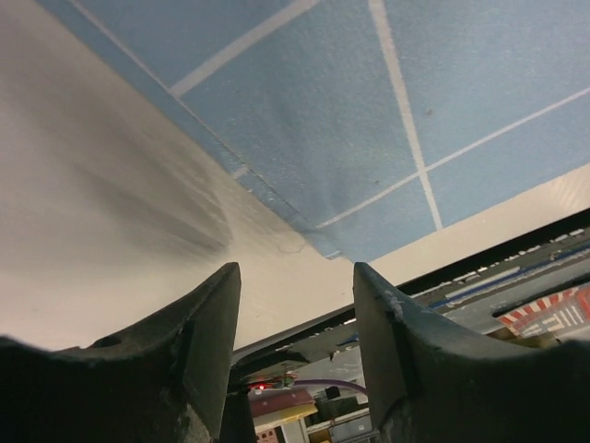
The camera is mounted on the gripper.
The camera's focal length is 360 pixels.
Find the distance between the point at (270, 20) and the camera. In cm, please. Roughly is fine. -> 7 cm.
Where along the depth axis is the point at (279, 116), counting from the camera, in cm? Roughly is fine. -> 9 cm.
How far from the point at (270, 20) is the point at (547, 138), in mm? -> 126 mm.
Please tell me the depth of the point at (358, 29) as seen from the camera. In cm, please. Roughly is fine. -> 8 cm.
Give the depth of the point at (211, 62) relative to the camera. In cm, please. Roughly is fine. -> 8 cm.
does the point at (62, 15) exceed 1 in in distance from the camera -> Yes.
